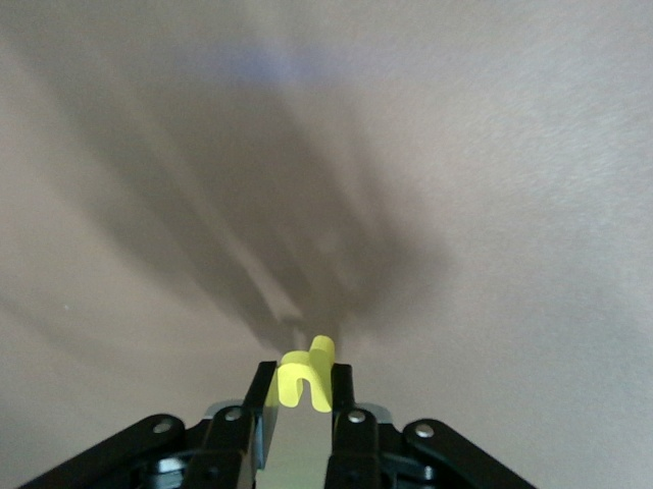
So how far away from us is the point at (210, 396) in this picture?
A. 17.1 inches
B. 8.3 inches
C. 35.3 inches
B
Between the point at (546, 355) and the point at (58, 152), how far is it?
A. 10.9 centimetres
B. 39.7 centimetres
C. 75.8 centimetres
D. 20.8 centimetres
D
